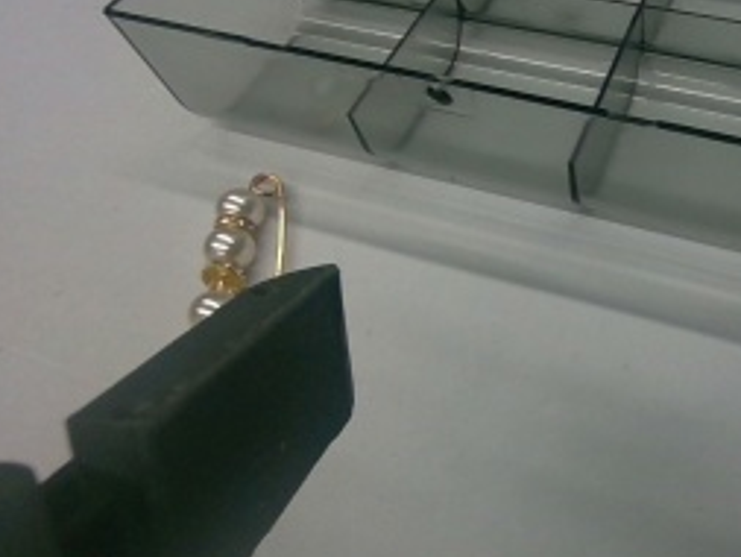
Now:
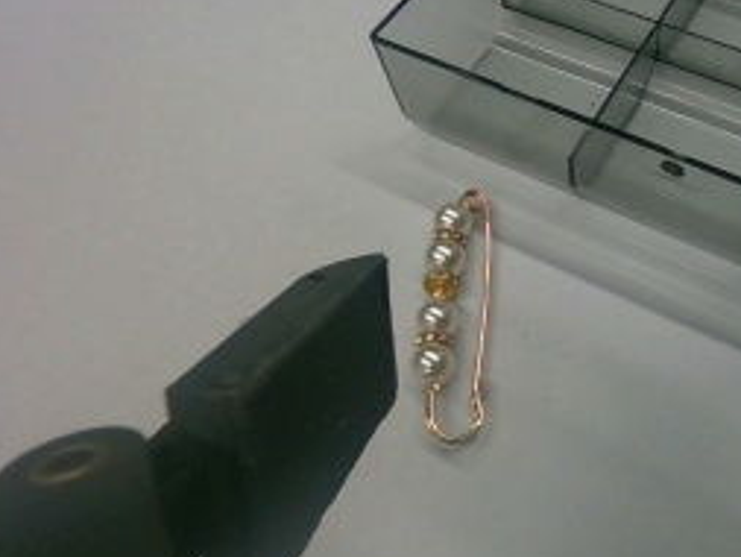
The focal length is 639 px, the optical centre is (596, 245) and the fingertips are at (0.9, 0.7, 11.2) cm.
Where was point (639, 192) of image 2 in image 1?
[452, 149]
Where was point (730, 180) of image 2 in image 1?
[521, 99]
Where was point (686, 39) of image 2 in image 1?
out of view
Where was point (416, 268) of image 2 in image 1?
[201, 265]
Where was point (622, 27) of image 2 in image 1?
out of view
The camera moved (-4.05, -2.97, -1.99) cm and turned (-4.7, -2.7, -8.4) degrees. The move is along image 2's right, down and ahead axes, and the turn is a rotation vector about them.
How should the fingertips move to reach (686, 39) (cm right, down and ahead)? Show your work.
In image 1: out of view, so can't triangulate
Depth by eye ~ 20.9 cm
Right of the camera = (x - centre x) * depth / focal length = (686 - 596) * 20.9 / 639 = 2.9 cm
Down from the camera = (y - centre y) * depth / focal length = (39 - 245) * 20.9 / 639 = -6.7 cm
From the fingertips = (right, down, depth) - fingertips = (2.9, -6.7, 20.9) - (0.9, 0.7, 11.2) = (2.0, -7.4, 9.7) cm
Between the fingers? no
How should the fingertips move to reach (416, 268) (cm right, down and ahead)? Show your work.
In image 1: (201, 265)
Lens distortion: small
Without the rotation = (201, 265) rotated by (4.7, 2.7, 8.4) degrees = (245, 158)
Disparity in x = 245 - 416 = -171 px
Pixels from centre = 245 - 596 = -351 px
Depth = (focal length * move right - pixels from centre * move ahead) / disparity = (639 * (-4.05) - (-351) * (-1.99)) / (-171) = (-2587.95 - 698.49) / (-171) = -3286.44 / (-171) = 19.2 cm
Right of the camera = (x - centre x) * depth / focal length = (416 - 596) * 19.2 / 639 = -5.4 cm
Down from the camera = (y - centre y) * depth / focal length = (268 - 245) * 19.2 / 639 = 0.7 cm
From the fingertips = (right, down, depth) - fingertips = (-5.4, 0.7, 19.2) - (0.9, 0.7, 11.2) = (-6.3, 0.0, 8.0) cm
Between the fingers? no
